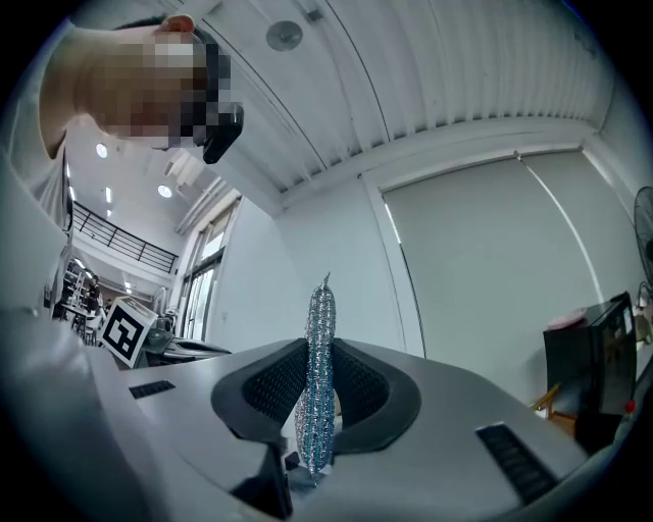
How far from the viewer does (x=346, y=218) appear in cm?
127.0

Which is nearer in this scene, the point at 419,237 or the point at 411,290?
the point at 411,290

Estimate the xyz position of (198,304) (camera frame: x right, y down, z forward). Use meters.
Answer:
(-2.587, 0.932, 2.545)

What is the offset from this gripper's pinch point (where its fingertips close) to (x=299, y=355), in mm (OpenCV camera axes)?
(-10, 9, -18)

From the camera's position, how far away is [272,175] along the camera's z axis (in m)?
1.469

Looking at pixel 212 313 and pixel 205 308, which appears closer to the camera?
pixel 212 313

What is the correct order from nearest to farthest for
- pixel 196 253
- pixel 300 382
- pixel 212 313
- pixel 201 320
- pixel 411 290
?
pixel 300 382 → pixel 411 290 → pixel 212 313 → pixel 201 320 → pixel 196 253

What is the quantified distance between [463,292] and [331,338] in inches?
45.84

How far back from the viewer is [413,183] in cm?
124.5

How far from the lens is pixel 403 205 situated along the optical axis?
1.221 metres

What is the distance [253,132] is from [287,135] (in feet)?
0.948

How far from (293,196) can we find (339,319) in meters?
1.315

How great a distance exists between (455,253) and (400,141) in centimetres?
116.5

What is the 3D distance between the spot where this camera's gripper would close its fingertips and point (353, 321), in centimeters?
93.3

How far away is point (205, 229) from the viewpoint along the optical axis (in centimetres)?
382.2

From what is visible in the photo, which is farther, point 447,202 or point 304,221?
point 304,221

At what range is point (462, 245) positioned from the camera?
902 millimetres

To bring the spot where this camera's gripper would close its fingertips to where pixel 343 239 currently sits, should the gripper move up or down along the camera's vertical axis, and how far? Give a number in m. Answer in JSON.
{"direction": "up", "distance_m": 0.208}

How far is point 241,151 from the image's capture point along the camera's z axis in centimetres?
114.5

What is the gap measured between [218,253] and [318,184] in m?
2.349

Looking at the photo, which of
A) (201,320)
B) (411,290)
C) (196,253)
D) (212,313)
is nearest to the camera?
(411,290)

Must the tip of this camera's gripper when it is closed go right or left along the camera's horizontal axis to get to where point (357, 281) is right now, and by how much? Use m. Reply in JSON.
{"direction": "right", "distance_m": 0.223}

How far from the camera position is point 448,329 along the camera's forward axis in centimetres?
77.7

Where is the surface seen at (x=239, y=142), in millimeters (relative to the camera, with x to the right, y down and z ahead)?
(-763, -1026, 1063)

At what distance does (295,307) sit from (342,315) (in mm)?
402

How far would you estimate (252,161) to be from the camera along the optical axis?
1.267 m

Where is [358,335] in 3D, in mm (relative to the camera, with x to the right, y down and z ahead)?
(205, 488, 901)
